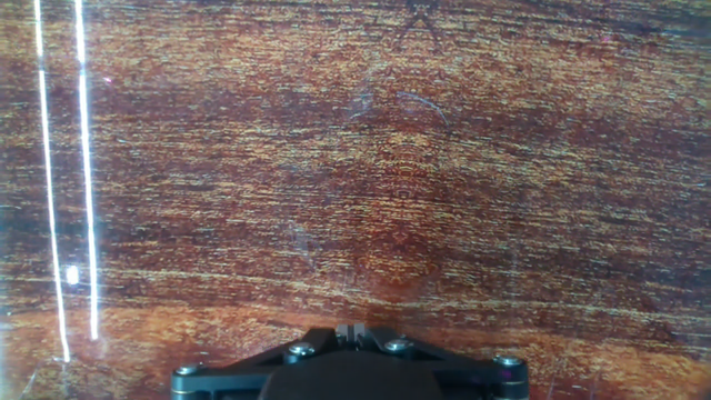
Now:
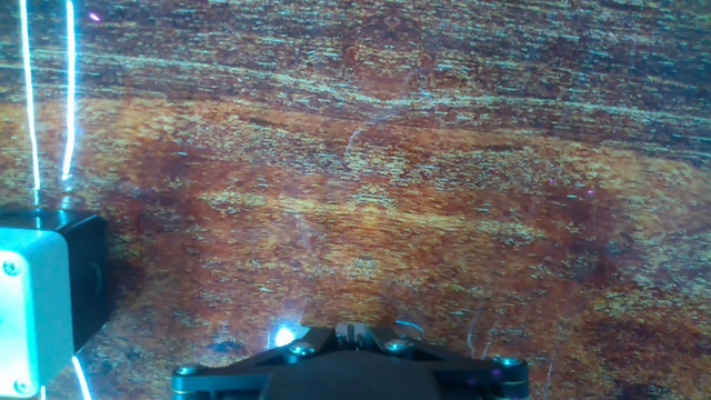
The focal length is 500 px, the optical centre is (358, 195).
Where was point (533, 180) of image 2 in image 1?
[538, 373]
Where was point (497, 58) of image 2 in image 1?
[499, 267]
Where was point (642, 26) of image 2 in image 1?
[637, 238]
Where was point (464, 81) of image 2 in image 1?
[469, 287]
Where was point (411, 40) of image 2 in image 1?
[417, 252]
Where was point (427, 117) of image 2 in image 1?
[434, 318]
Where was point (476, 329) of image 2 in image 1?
out of view
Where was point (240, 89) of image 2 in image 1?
[257, 296]
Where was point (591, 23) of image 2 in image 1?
[588, 236]
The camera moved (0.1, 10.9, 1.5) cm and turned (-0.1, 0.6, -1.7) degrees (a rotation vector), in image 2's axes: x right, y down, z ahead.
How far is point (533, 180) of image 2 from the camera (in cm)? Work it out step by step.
In image 1: (538, 373)
Lens distortion: small
Without the rotation = (538, 373) rotated by (0.1, -0.6, 1.7) degrees = (527, 377)
Disparity in y = 377 - 180 = 197 px
Pixels from centre = 377 - 195 = 182 px
Depth = (focal length * move down - pixels from centre * move ahead) / disparity = (500 * 10.9 - 182 * 1.5) / 197 = (5450 - 273) / 197 = 5177 / 197 = 26.3 cm
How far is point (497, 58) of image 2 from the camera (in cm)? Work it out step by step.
In image 1: (499, 267)
Lens distortion: small
Without the rotation = (499, 267) rotated by (0.1, -0.6, 1.7) degrees = (491, 270)
Disparity in y = 270 - 58 = 212 px
Pixels from centre = 270 - 195 = 75 px
Depth = (focal length * move down - pixels from centre * move ahead) / disparity = (500 * 10.9 - 75 * 1.5) / 212 = (5450 - 112.5) / 212 = 5337.5 / 212 = 25.2 cm
